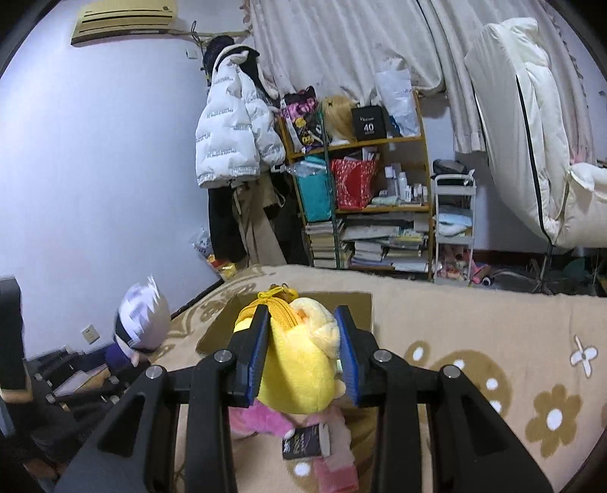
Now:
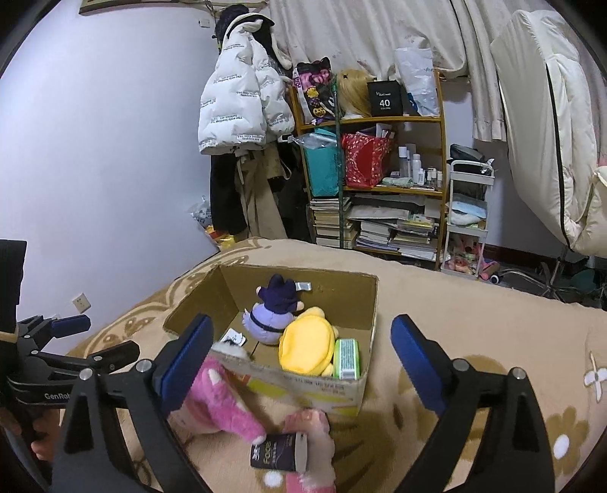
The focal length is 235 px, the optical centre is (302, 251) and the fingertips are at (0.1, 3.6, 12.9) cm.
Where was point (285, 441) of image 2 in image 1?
[310, 431]
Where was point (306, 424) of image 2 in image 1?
[326, 417]
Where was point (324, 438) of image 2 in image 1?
[341, 427]
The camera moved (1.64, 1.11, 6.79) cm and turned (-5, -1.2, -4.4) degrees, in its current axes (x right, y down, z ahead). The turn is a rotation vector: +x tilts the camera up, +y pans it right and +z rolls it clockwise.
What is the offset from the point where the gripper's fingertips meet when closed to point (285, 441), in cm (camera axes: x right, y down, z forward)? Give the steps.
In image 1: (310, 431)
Lens distortion: too large to triangulate
Depth by eye ~ 17.9 cm
Right of the camera ~ -1.8 cm
Down from the camera ~ 19.3 cm
Offset = (right, down, depth) - fingertips = (-1.8, 19.3, 17.9) - (0.1, 3.6, 12.9) = (-1.9, 15.7, 5.0) cm
Between the fingers? no
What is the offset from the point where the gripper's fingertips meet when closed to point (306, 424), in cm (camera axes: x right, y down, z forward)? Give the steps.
In image 1: (326, 417)
Lens distortion: significant, but it mostly cancels in the depth
With the camera's turn undone = (326, 417) rotated by (5, 1.2, 4.4) degrees = (318, 390)
Disparity in y = 390 - 424 = -34 px
Pixels from centre = 390 - 251 = 139 px
Depth = (focal length * move down - pixels from centre * move ahead) / disparity = (235 * 1.11 - 139 * 6.79) / (-34) = (260.85 - 943.81) / (-34) = -682.96 / (-34) = 20.1 cm
Right of the camera ~ 0.4 cm
Down from the camera ~ 18.6 cm
Offset = (right, down, depth) - fingertips = (0.4, 18.6, 20.1) - (0.1, 3.6, 12.9) = (0.3, 15.0, 7.2) cm
Between the fingers? no
